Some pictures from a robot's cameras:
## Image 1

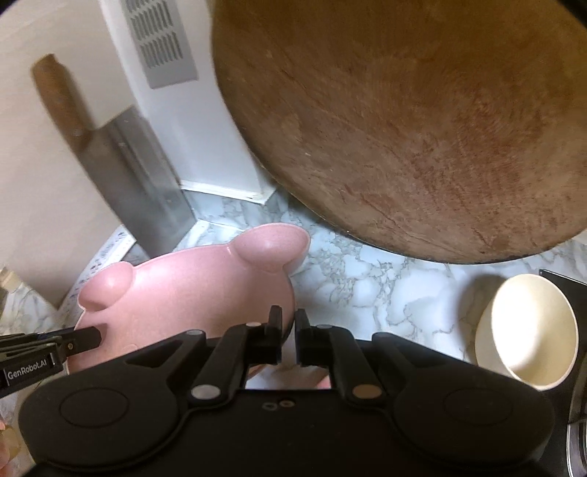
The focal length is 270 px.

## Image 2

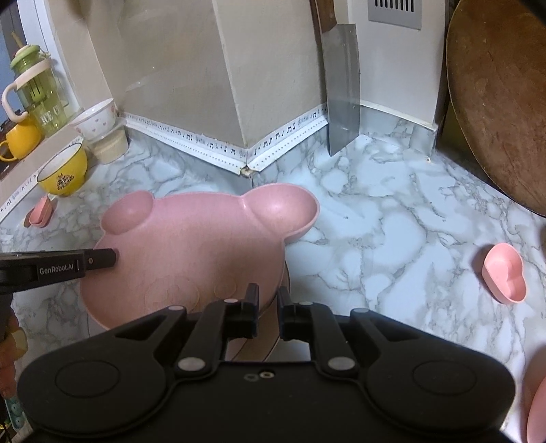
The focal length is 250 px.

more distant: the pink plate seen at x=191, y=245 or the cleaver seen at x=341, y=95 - the cleaver
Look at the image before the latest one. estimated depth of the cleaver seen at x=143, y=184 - 29 cm
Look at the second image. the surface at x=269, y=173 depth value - 29 cm
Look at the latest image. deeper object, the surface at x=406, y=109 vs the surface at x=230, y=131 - the surface at x=406, y=109
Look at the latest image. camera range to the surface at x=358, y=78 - 31 cm
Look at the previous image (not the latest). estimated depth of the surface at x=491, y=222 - 20 cm
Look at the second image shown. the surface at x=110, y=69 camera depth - 37 cm
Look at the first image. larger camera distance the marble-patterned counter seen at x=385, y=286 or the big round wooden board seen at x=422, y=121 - the marble-patterned counter
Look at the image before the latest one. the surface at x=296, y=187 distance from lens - 26 cm
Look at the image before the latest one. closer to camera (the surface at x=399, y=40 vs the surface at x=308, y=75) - the surface at x=399, y=40
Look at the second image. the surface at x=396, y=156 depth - 34 cm
